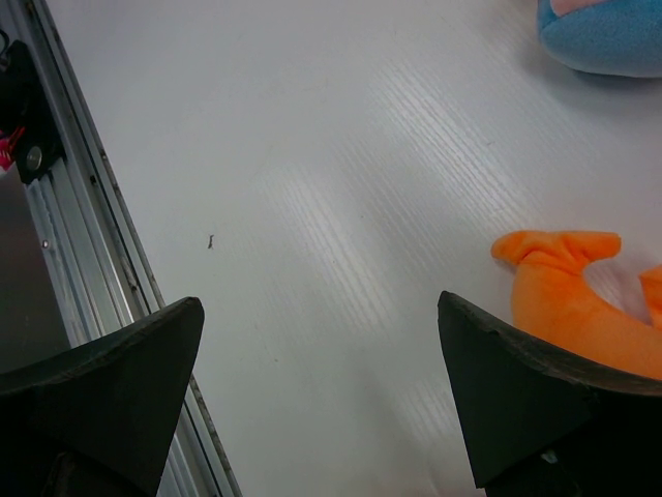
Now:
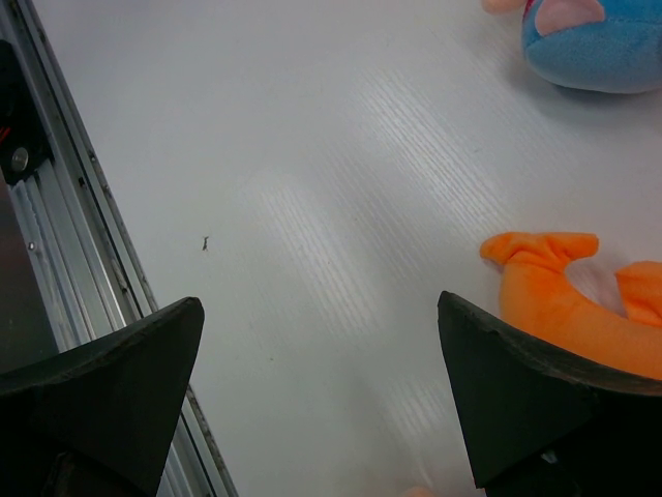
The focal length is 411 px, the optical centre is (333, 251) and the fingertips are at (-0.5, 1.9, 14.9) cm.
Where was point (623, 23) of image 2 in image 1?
out of view
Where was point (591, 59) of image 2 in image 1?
[613, 40]
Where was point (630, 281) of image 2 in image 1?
[655, 284]
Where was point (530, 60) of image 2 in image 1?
[545, 44]
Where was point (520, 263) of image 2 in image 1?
[534, 264]
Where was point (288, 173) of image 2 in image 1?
[293, 169]
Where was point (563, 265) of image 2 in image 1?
[580, 267]
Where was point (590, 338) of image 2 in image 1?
[609, 347]
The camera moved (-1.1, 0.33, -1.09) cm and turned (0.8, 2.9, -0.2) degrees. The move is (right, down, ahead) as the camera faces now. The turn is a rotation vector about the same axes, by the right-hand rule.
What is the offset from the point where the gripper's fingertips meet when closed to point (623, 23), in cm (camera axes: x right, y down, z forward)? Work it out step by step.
Same point in image 1: out of view, so can't triangulate
Depth ≈ 18.8 cm
Right of the camera ≈ 13.5 cm
Down from the camera ≈ -10.6 cm
Offset = (right, down, depth) − fingertips = (13.5, -10.6, 18.8) − (-0.5, 1.9, 14.9) = (14.0, -12.5, 3.9) cm
Is that point where the fingertips would close? no
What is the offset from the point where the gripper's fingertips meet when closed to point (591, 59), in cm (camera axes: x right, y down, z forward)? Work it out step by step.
Same point in image 1: (613, 40)
Lens distortion: small
With the camera's turn undone = (613, 40) rotated by (-0.8, -2.9, 0.2) degrees = (582, 55)
Disparity in x = 582 − 591 = -9 px, too small to triangulate
Depth ≈ 20.2 cm
Right of the camera ≈ 12.9 cm
Down from the camera ≈ -9.6 cm
Offset = (right, down, depth) − fingertips = (12.9, -9.6, 20.2) − (-0.5, 1.9, 14.9) = (13.4, -11.5, 5.3) cm
Is that point where the fingertips would close? no
